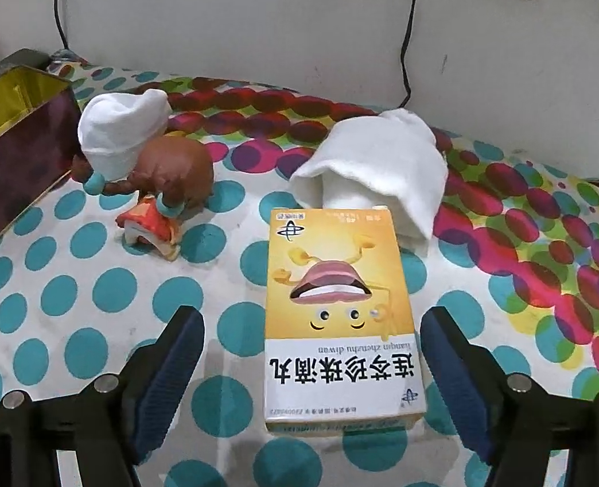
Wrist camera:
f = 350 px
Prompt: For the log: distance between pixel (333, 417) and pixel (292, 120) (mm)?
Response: Around 196 mm, point to point.

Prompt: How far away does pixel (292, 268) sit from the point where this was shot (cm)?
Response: That's 12.6 cm.

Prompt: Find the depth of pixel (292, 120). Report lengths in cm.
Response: 23.5 cm from the camera.

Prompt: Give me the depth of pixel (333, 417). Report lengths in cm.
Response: 9.4 cm.

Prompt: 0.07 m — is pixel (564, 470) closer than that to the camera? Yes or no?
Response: No.

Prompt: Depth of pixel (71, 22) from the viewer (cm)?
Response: About 28.5 cm from the camera.

